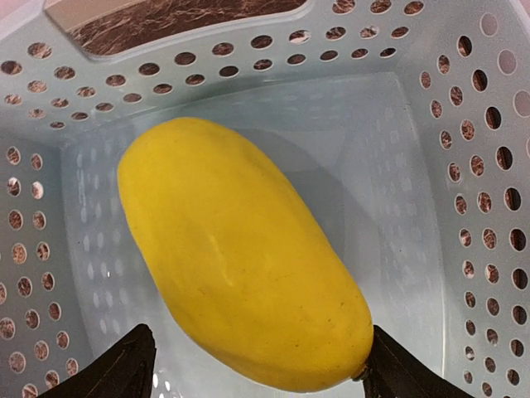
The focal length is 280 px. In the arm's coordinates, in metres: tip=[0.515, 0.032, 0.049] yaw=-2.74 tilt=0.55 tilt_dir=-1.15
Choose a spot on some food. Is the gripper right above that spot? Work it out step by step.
Food: pixel (252, 281)
Going straight down, the gripper lands at: (258, 343)
Offset right in the image ≈ 0.000 m
Offset up in the image ≈ 0.027 m
Image right, in the arm's axes = (cos(yaw), sin(yaw)) = (cos(-2.74), sin(-2.74)) = (-0.920, -0.391)
Image up, in the arm's axes = (-sin(yaw), cos(yaw)) = (0.391, -0.920)
Move = offset right × image right + offset up × image up = 0.000 × (-0.920, -0.391) + 0.027 × (0.391, -0.920) = (0.011, -0.025) m
Target = tip + move = (0.515, 0.032) + (0.011, -0.025) = (0.526, 0.007) m
Length of the move = √(0.011² + (-0.025)²) = 0.027 m
Lined up (within 0.02 m)? 0.027 ≥ 0.02, so no
